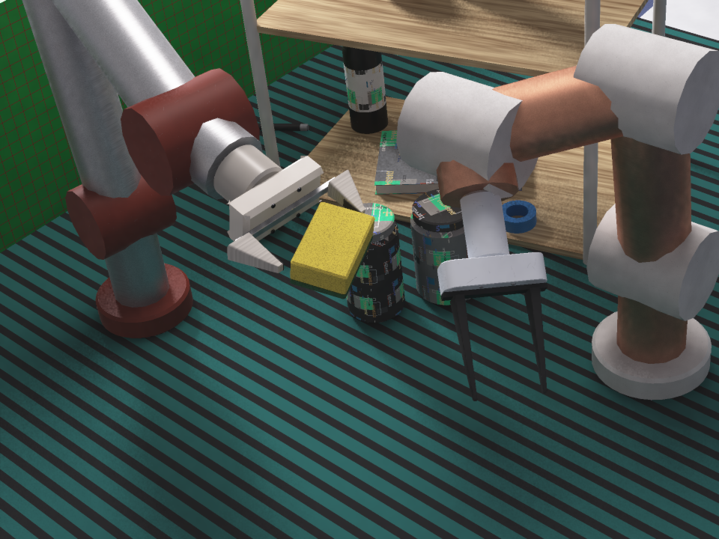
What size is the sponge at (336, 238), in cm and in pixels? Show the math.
Physical size ≈ 9.0 cm
Edge pixels: (313, 290), (350, 209)
Size in pixels = √((350 − 313)² + (290 − 209)²) = 89 px
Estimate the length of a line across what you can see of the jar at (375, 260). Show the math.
Physical size ≈ 15.8 cm
Edge pixels: (375, 203), (375, 322)
Size in pixels = 322 − 203 = 119 px
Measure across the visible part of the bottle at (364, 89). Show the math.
Physical size ≈ 5.8 cm
Edge pixels: (347, 91), (384, 87)
Size in pixels = √((384 − 347)² + (91 − 87)²) = 37 px
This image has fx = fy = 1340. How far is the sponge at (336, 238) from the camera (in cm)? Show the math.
Distance = focal length × physical size / size in pixels = 1340 × 9.0 / 89 = 135.5 cm
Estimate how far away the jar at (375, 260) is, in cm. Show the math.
Distance = focal length × physical size / size in pixels = 1340 × 15.8 / 119 = 177.9 cm
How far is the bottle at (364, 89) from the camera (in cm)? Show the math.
Distance = focal length × physical size / size in pixels = 1340 × 5.8 / 37 = 210.1 cm
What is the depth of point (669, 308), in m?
1.518
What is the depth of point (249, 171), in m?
1.313
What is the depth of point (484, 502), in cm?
150.9
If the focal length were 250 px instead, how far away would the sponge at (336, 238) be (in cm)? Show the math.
Distance = focal length × physical size / size in pixels = 250 × 9.0 / 89 = 25.3 cm
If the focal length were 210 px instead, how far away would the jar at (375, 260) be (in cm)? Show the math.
Distance = focal length × physical size / size in pixels = 210 × 15.8 / 119 = 27.9 cm
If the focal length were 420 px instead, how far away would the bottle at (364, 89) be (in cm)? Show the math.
Distance = focal length × physical size / size in pixels = 420 × 5.8 / 37 = 65.8 cm
